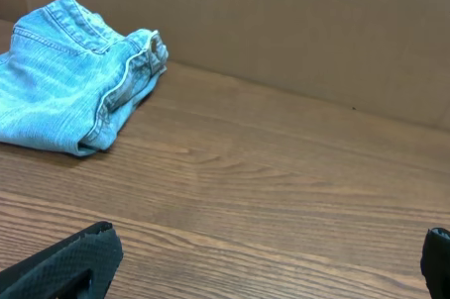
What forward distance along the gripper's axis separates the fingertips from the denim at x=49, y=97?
26.9 cm more.
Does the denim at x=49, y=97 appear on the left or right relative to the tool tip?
Left, judging by the image.
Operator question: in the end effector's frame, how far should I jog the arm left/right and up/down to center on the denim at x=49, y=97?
Move the gripper 25.3 cm to the left and 5.8 cm down.
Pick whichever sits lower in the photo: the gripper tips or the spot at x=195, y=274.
In the photo, the spot at x=195, y=274 appears lower than the gripper tips.
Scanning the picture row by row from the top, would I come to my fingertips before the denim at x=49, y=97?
No.
